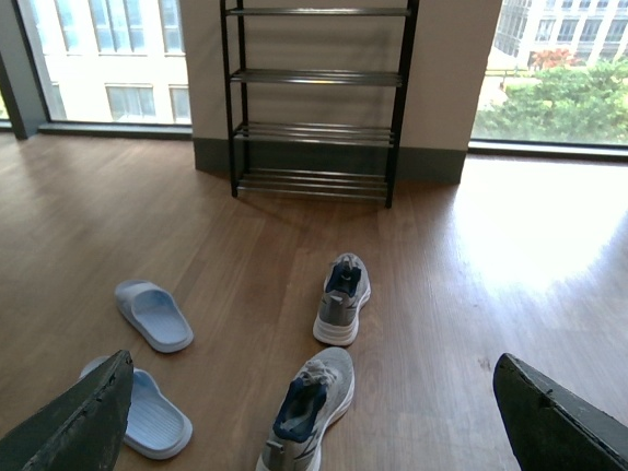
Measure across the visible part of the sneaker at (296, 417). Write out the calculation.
Real size ≈ 6.9 cm
Edges: (279, 410), (324, 430)
Apparent size = √((324 - 279)² + (430 - 410)²) = 49 px
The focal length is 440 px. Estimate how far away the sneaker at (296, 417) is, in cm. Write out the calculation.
Depth = focal length · real size / apparent size = 440 · 6.9 / 49 = 62.0 cm
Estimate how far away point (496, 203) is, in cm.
137.7
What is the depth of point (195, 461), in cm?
63.9
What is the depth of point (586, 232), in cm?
123.0
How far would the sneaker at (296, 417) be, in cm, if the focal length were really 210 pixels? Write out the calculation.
Depth = focal length · real size / apparent size = 210 · 6.9 / 49 = 29.6 cm
